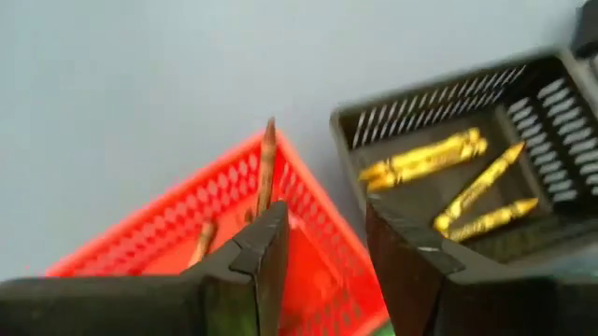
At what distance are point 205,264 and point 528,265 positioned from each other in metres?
0.168

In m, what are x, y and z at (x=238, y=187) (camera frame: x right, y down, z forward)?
(-0.036, 0.013, 0.192)

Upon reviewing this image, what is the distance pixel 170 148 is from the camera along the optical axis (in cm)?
22.4

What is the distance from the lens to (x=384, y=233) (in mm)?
87

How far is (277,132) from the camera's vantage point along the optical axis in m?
0.166

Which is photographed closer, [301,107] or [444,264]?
[444,264]

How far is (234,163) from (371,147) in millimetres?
103

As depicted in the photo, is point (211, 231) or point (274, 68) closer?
point (211, 231)

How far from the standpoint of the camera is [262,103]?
0.767ft

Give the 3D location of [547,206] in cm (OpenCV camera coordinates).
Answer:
(17.5, 2.8, 20.9)

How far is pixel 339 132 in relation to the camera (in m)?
0.170

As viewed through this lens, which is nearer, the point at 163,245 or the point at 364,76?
the point at 163,245

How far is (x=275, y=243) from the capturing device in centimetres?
7.5

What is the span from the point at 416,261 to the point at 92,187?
0.229 m

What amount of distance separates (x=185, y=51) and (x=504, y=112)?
25.2 centimetres

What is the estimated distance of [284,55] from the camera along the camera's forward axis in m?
0.244

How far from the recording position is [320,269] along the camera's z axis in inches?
7.90
